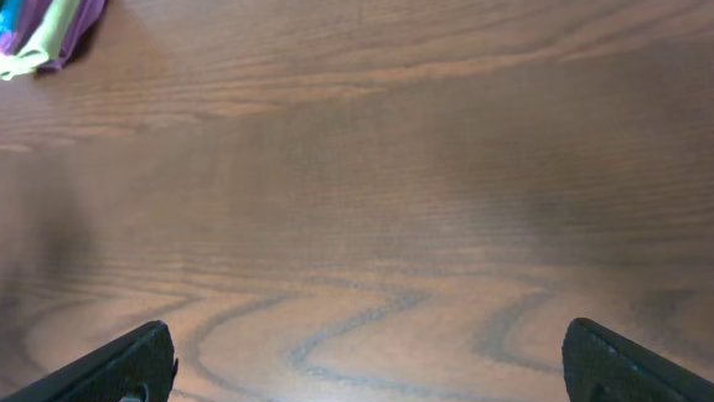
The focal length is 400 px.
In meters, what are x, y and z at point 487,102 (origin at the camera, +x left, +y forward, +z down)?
(-0.104, 0.319, -0.079)

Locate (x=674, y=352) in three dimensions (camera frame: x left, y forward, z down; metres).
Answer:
(-0.183, 0.226, 0.087)

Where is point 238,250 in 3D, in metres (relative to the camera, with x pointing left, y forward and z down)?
(0.101, 0.346, 0.042)

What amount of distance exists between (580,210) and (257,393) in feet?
0.87

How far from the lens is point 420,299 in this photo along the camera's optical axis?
283 millimetres

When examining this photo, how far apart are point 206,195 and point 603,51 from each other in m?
0.35

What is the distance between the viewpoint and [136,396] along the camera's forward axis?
8.3 centimetres

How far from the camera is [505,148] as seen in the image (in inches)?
11.87

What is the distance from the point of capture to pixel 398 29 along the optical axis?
37.4 cm

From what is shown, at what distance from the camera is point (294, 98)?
0.39 meters

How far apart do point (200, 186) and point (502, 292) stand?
28.3 centimetres

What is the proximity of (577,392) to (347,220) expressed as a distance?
0.794 feet

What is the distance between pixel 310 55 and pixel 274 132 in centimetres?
8.7

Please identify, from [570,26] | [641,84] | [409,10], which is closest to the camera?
[641,84]

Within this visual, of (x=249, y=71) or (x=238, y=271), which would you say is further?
(x=249, y=71)

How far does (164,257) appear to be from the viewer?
1.210ft

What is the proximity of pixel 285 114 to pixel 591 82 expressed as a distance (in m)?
0.26

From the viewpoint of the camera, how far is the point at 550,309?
0.833ft

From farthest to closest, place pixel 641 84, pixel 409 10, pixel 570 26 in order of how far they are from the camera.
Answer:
1. pixel 409 10
2. pixel 570 26
3. pixel 641 84

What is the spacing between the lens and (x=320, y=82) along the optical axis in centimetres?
38.1

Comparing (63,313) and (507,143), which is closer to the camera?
(507,143)

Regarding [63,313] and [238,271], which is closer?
[238,271]

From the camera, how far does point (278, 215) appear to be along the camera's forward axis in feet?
1.13
